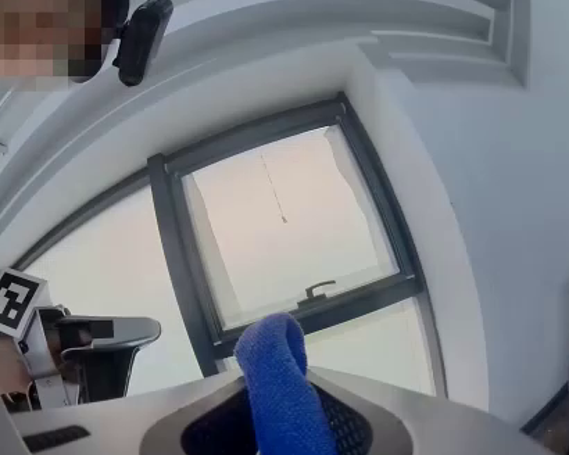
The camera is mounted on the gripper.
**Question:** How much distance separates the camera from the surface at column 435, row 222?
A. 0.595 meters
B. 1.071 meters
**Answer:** A. 0.595 meters

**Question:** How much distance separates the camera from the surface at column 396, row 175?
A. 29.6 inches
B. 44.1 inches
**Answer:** A. 29.6 inches

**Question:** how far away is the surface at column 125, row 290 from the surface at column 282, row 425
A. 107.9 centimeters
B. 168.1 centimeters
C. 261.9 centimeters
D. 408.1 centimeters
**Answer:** A. 107.9 centimeters

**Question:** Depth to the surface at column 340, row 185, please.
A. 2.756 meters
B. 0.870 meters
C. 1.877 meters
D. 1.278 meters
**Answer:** B. 0.870 meters

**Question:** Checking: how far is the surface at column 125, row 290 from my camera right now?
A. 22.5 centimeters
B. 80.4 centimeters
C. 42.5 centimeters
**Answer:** B. 80.4 centimeters

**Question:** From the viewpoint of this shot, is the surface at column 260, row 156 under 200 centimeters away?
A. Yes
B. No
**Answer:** A. Yes

